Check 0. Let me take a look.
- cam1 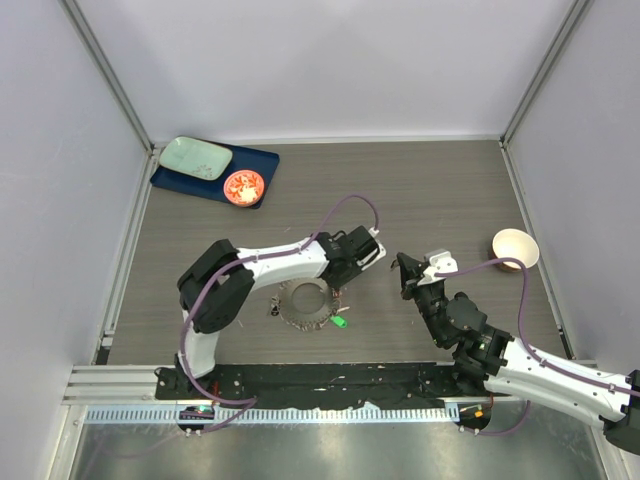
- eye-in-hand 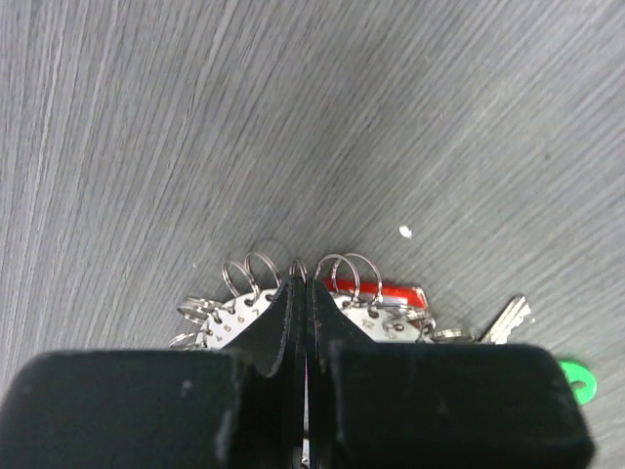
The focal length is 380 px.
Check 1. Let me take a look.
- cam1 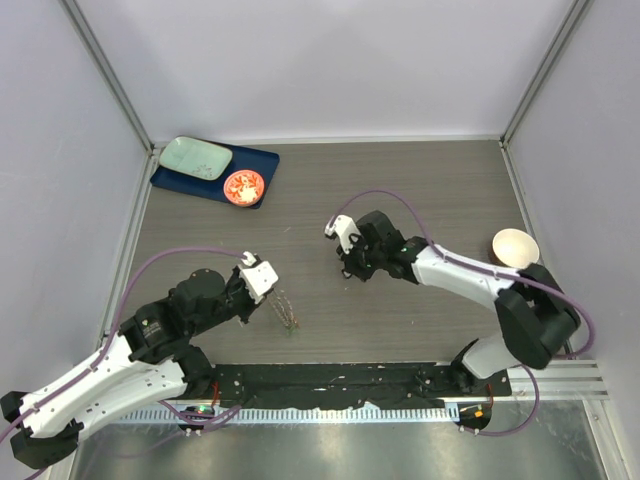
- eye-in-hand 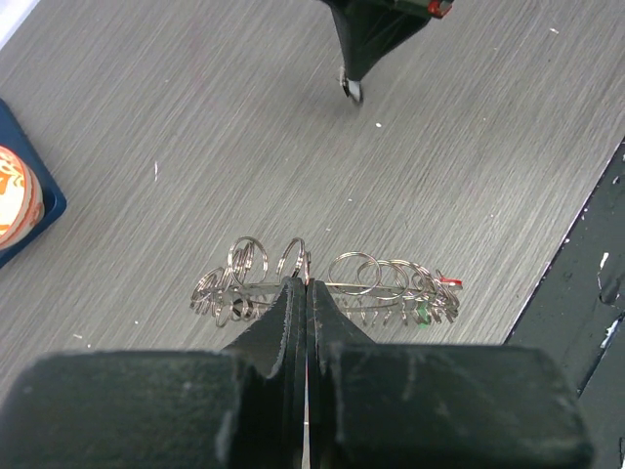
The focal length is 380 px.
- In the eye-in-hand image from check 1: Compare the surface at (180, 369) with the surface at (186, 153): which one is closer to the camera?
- Of the surface at (180, 369) and the surface at (186, 153), the shallower in depth is the surface at (180, 369).
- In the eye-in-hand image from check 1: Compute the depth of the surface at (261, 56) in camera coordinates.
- The camera sees the surface at (261, 56) at a depth of 416 millimetres.
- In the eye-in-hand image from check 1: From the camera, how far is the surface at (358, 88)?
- From where the picture was taken, the surface at (358, 88) is about 345 millimetres away.
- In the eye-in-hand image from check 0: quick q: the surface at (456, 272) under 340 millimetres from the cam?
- Yep.
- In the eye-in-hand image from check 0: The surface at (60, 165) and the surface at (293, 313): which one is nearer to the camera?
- Comparing how far the surface at (60, 165) and the surface at (293, 313) are from the camera, the nearer is the surface at (293, 313).
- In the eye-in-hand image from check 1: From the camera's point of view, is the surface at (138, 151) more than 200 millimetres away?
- Yep.
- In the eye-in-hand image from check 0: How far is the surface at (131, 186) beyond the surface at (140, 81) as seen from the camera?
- The surface at (131, 186) sits deeper in the scene than the surface at (140, 81), by 25 millimetres.
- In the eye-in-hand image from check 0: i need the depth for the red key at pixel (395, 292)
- The depth at the red key at pixel (395, 292) is 156 millimetres.
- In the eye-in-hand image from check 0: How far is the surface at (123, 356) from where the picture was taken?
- The surface at (123, 356) has a depth from the camera of 34 millimetres.
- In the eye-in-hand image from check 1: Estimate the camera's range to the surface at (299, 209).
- Seen from the camera, the surface at (299, 209) lies at a depth of 365 millimetres.
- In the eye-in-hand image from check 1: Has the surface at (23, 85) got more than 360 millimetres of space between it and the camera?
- Yep.
